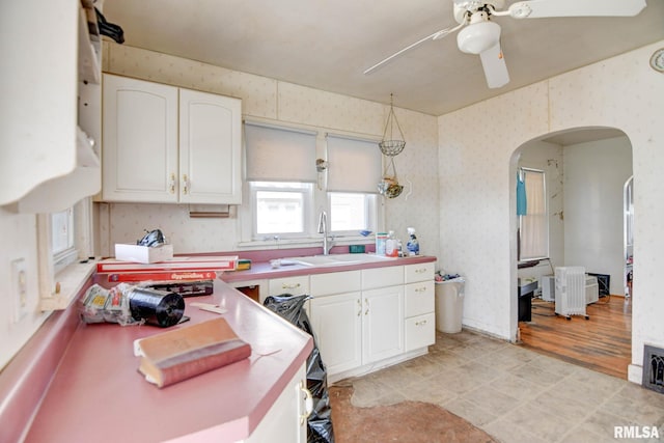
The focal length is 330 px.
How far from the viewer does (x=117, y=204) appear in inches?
89.6

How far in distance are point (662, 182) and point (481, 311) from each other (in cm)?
188

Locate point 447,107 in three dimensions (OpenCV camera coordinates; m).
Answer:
(1.31, -1.29, 3.70)

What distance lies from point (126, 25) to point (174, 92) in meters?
0.48

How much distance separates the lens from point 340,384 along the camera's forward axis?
8.08ft

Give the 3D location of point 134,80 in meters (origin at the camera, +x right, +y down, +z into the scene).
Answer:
(-1.23, -0.87, 2.03)

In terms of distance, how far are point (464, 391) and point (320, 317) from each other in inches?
45.8

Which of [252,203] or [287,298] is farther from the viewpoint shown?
[252,203]

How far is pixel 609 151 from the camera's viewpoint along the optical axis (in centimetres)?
520

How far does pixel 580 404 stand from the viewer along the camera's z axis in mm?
2176

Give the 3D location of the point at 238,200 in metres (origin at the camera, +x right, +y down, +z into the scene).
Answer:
(-0.69, -0.15, 2.41)

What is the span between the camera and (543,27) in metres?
2.14

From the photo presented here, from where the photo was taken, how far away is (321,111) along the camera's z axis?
3137mm

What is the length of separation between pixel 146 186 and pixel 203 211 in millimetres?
506

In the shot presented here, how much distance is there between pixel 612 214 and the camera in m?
5.16

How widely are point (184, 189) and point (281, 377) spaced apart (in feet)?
5.87

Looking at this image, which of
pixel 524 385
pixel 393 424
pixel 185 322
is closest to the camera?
pixel 185 322

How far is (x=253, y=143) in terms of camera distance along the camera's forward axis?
2746 mm

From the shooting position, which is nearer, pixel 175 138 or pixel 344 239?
pixel 175 138

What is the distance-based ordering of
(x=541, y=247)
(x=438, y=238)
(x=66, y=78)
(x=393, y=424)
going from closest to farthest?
(x=66, y=78), (x=393, y=424), (x=438, y=238), (x=541, y=247)

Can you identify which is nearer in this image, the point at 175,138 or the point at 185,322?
the point at 185,322

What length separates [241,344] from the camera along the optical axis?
2.73 ft

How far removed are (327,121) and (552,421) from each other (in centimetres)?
285
